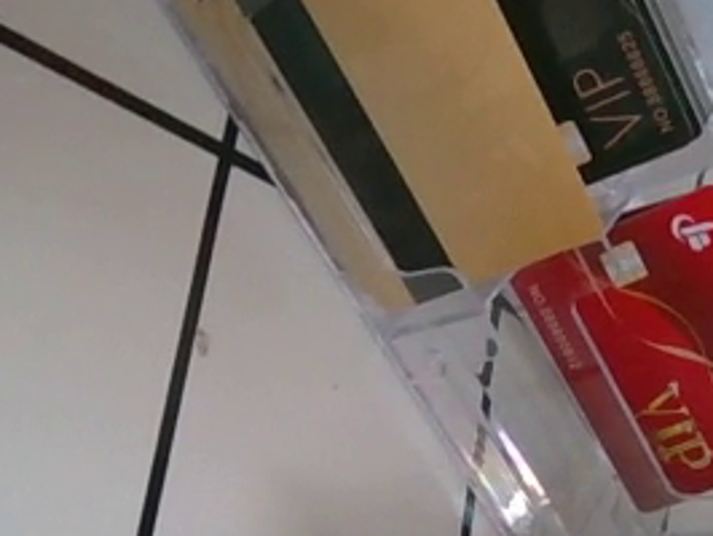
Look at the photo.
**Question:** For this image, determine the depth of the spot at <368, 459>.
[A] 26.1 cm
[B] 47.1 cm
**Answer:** A

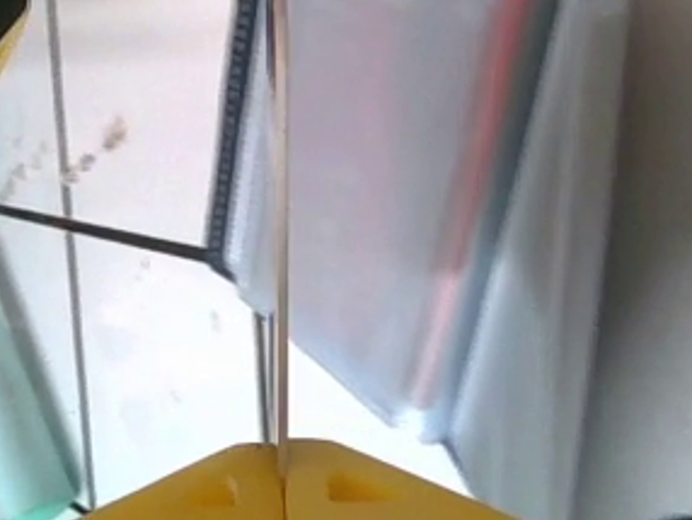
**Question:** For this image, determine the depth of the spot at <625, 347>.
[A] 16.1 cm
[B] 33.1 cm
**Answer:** A

